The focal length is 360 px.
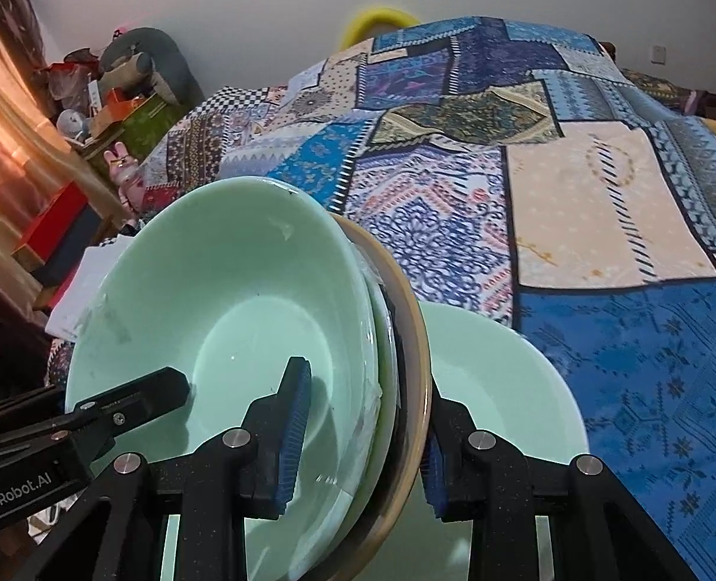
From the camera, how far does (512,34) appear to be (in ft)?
1.731

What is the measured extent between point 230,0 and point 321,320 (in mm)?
1660

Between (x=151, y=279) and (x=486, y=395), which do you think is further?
(x=486, y=395)

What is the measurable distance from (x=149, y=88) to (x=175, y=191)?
906 millimetres

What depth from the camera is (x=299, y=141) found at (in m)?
0.585

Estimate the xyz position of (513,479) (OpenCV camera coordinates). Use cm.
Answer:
(3.2, 3.9, 6.3)

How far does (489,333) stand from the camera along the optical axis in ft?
0.616

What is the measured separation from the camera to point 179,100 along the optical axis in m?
1.346

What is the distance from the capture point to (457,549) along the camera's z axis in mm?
134

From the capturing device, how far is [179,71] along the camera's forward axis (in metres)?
1.276

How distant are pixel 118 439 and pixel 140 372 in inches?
1.39

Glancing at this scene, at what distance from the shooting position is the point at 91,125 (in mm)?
1119

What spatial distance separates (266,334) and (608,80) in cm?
60.7

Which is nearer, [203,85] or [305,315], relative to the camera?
[305,315]

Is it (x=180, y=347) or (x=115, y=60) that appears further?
(x=115, y=60)

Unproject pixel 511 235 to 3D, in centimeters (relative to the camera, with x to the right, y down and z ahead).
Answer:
(11.8, -4.2, 26.3)

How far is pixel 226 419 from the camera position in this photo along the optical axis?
0.458 feet

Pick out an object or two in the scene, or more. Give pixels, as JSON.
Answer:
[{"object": "smooth green plate", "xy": [488, 422]}]
